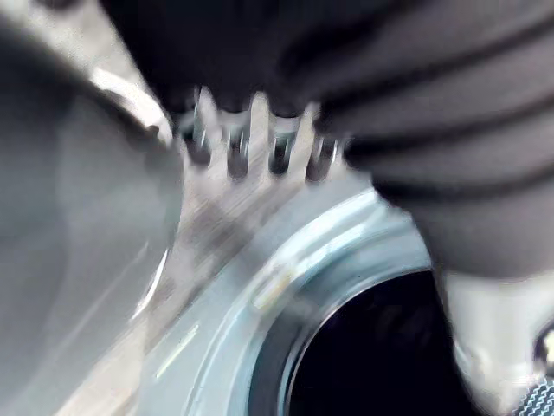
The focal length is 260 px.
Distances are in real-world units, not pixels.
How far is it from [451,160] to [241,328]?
33.3cm

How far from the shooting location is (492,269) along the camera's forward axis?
0.10 metres

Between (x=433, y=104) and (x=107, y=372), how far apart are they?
0.72 metres

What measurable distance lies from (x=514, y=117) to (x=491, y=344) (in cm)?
13.0

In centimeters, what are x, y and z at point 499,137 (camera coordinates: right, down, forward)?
(5.6, -2.0, 6.8)

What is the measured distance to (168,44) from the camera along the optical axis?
9.9cm

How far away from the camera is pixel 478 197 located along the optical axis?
82 millimetres

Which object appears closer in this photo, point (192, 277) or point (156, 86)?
point (156, 86)

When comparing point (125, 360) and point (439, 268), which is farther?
point (125, 360)

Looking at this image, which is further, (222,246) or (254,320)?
(222,246)

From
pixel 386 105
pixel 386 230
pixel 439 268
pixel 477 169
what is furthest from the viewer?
pixel 386 230

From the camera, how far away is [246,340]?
0.33 meters

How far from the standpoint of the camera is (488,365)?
0.492 feet

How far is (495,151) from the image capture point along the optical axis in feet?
0.23

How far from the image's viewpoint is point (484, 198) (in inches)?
3.20

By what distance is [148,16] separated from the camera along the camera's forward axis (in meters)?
0.09

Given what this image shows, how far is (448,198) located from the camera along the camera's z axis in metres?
0.09

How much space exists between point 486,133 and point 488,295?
8.4 centimetres

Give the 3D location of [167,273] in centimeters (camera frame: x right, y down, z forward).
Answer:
(-26.0, 12.7, 58.2)

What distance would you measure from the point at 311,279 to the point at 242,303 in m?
0.11

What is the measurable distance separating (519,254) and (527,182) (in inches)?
1.25

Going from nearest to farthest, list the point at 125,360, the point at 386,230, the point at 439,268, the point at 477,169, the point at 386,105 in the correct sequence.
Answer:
the point at 386,105 → the point at 477,169 → the point at 439,268 → the point at 386,230 → the point at 125,360

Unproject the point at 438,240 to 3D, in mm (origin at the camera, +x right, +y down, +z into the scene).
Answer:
(61, 10, 104)
